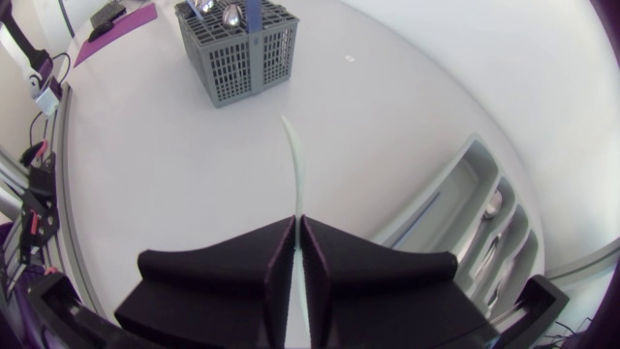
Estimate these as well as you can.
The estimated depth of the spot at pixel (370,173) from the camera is 30 cm.
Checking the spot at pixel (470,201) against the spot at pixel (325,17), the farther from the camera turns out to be the spot at pixel (325,17).
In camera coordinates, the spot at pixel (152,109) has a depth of 31 cm.
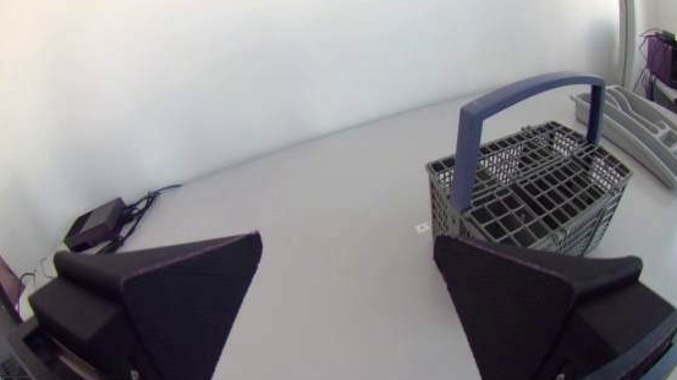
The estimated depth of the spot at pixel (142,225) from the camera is 55 cm.
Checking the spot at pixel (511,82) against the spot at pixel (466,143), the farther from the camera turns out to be the spot at pixel (511,82).
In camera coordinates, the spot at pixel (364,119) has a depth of 69 cm.
